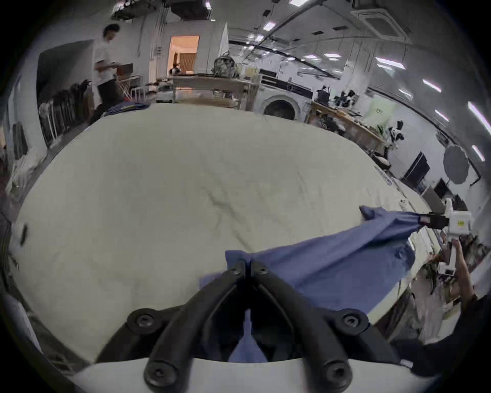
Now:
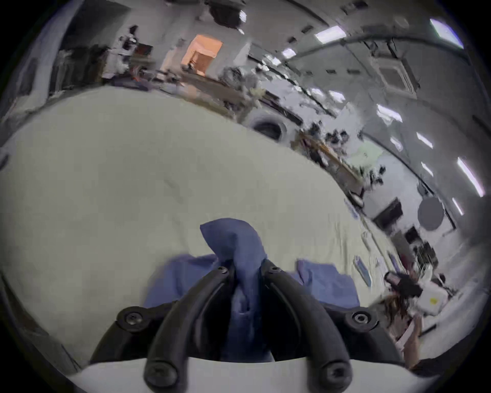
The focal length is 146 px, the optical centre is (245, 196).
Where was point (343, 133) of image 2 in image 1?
[351, 94]
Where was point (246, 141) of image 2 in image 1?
[267, 128]
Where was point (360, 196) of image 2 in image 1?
[385, 157]
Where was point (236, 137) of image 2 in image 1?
[256, 128]
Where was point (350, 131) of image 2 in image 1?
[357, 89]
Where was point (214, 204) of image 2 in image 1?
[267, 208]
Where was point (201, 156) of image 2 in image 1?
[234, 160]
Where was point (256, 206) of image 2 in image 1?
[304, 198]
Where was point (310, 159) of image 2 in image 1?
[328, 129]
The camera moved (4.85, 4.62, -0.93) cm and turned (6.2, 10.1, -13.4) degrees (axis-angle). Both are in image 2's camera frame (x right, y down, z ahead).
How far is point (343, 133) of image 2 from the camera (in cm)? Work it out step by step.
Same point in image 1: (351, 94)
Lens distortion: too large to triangulate
Depth by eye ≈ 364.2 cm
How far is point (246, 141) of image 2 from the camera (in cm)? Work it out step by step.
Same point in image 1: (267, 128)
Lens distortion: too large to triangulate
Depth by eye ≈ 72.1 cm
